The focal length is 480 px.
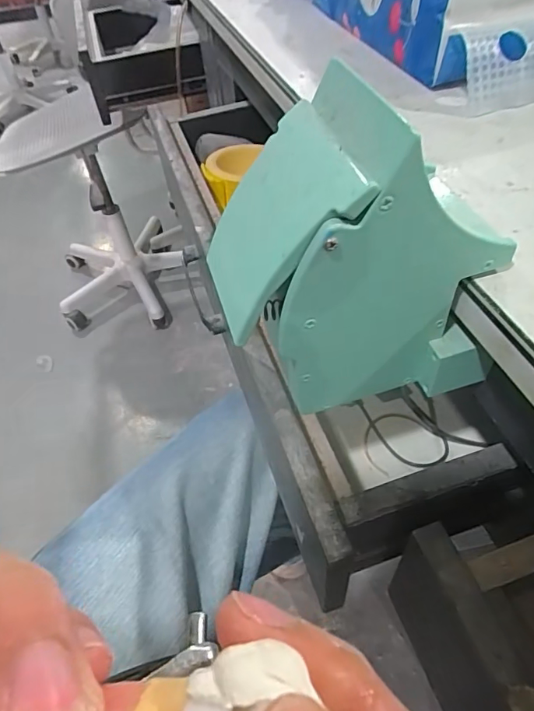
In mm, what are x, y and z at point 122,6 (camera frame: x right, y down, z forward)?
(-308, -744, 1014)

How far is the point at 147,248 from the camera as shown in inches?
60.17

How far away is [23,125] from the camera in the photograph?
1178 millimetres

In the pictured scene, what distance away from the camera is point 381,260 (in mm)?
190

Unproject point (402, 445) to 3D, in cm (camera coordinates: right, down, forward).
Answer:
(10.7, 7.1, 37.5)

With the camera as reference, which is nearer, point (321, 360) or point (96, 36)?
point (321, 360)

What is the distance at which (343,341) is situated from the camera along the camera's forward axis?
0.22m

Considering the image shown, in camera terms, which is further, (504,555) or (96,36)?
(96,36)

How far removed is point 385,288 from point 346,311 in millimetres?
19

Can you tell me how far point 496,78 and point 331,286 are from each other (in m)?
0.23

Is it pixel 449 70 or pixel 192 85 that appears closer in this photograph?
pixel 449 70

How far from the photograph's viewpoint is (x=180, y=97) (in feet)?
2.83

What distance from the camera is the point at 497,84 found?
31.4 centimetres

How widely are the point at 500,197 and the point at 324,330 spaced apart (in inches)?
5.32

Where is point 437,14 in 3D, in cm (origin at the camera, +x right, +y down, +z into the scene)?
(11.4, -22.8, 31.7)

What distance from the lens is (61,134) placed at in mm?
1095

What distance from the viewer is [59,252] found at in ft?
5.23

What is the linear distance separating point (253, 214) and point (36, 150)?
108.6 centimetres

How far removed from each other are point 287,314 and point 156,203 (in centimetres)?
188.9

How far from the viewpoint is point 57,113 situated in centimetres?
115.3

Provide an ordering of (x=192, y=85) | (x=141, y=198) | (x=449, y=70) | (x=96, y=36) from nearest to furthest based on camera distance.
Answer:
(x=449, y=70)
(x=192, y=85)
(x=96, y=36)
(x=141, y=198)

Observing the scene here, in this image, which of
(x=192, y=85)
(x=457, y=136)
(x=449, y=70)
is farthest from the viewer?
(x=192, y=85)

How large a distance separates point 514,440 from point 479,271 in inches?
4.30
